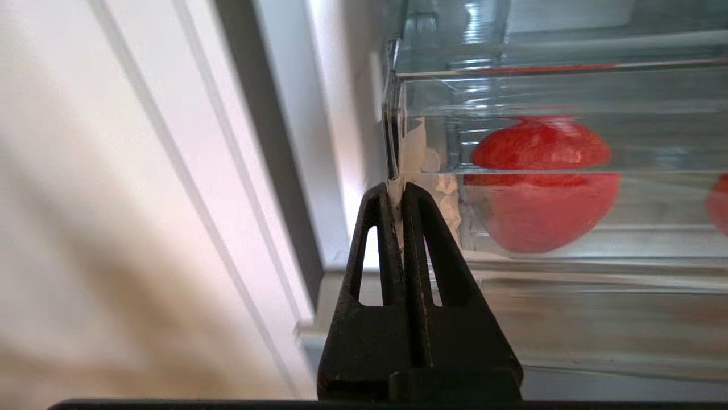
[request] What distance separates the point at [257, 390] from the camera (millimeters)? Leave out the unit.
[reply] 508
